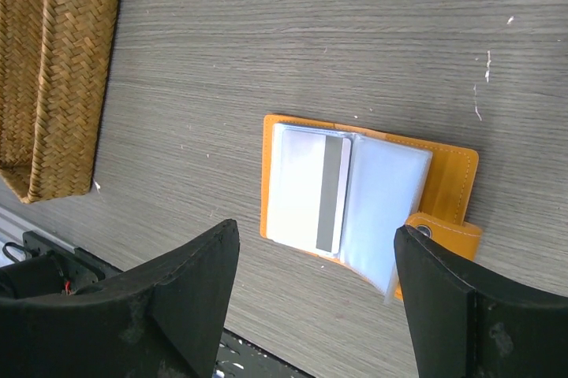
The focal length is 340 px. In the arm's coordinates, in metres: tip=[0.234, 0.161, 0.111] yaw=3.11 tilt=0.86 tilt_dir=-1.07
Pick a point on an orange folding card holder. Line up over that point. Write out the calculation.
Orange folding card holder: pixel (447, 188)
Where the gripper would land: (378, 199)
Offset right in the picture ≈ 0.040 m
Offset up in the picture ≈ 0.010 m
Picture right, in the arm's axes = (cos(yaw), sin(yaw)) = (cos(3.11), sin(3.11)) = (-1.000, 0.032)
Picture up, in the arm's axes = (-sin(yaw), cos(yaw)) = (-0.032, -1.000)
Move = offset right × picture right + offset up × picture up = 0.040 × (-1.000, 0.032) + 0.010 × (-0.032, -1.000) = (-0.040, -0.009) m
Goal = tip + move = (0.234, 0.161) + (-0.040, -0.009) = (0.194, 0.152) m
Length of the move = √((-0.040)² + (-0.009)²) = 0.041 m
Already lined up (within 0.02 m)? 0.041 ≥ 0.02, so no
